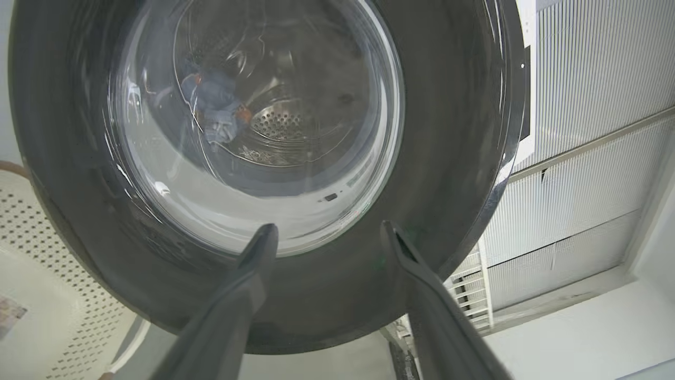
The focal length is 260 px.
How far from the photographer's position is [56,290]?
15.33 inches

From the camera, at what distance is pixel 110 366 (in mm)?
345

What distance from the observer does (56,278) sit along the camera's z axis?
39.0 centimetres

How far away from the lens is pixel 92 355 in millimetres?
361

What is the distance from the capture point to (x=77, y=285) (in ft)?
1.334

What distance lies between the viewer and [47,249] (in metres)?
0.372

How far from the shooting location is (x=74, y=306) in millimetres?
402

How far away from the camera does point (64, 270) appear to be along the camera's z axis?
15.41 inches

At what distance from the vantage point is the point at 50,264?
0.381 m
